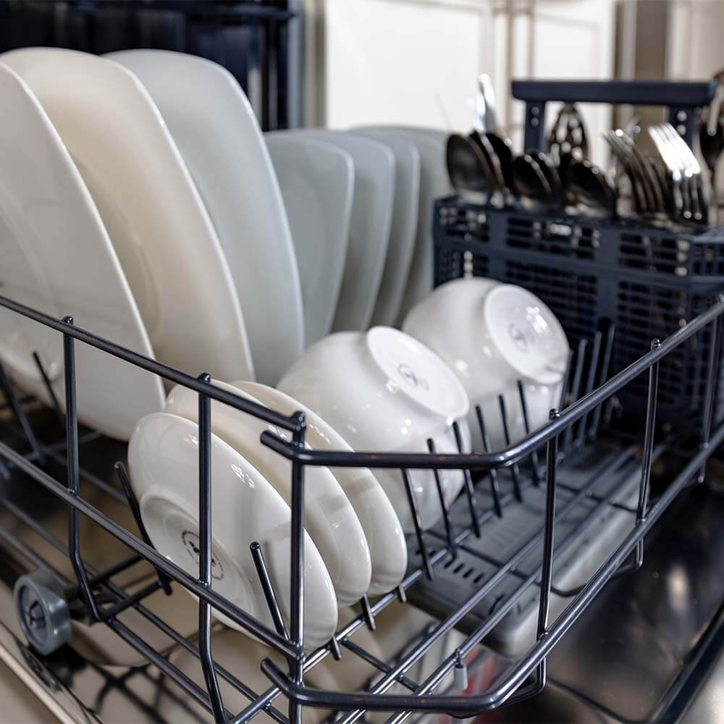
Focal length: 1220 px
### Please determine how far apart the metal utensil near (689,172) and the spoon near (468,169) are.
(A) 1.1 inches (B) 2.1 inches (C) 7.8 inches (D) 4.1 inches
C

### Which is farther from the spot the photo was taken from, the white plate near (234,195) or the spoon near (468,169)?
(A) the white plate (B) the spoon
B

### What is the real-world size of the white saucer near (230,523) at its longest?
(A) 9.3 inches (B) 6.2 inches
B

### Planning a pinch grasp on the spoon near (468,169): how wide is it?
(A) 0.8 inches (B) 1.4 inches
B

